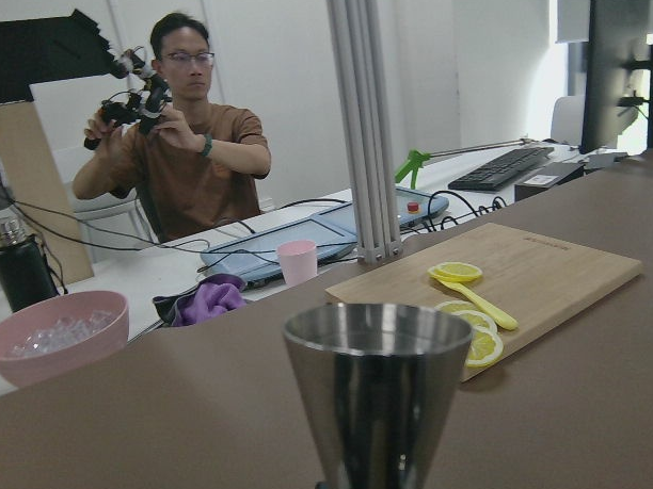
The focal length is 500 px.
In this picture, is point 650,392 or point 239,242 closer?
point 650,392

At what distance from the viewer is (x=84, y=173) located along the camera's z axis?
140.0 cm

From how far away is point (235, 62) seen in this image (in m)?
2.541

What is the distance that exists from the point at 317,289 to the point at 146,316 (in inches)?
14.85

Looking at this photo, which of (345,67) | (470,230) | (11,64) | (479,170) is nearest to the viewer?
(345,67)

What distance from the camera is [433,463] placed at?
0.384m

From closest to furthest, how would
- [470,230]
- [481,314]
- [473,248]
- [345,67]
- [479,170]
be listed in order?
[481,314] → [345,67] → [473,248] → [470,230] → [479,170]

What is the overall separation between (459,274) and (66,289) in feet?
2.817

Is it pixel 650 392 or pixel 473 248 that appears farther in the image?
pixel 473 248

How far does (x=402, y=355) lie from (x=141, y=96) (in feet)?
4.054

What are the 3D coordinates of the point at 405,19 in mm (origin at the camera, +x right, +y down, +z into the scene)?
(418, -1183, 2598)

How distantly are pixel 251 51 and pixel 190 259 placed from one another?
1.759m

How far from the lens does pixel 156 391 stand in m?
0.518

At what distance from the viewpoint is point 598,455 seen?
0.370m

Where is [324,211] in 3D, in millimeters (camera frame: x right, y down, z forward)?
(-4, -85, 1271)

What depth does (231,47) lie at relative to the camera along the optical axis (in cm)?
251.4

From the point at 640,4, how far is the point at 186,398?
1355 millimetres

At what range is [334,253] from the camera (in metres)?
1.014

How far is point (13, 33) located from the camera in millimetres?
950

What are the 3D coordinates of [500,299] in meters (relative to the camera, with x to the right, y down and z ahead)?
(0.201, 0.064, 0.569)

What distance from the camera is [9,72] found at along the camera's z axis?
3.167 ft

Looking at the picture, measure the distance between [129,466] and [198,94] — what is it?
52.31 inches

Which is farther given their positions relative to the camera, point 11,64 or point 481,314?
point 11,64
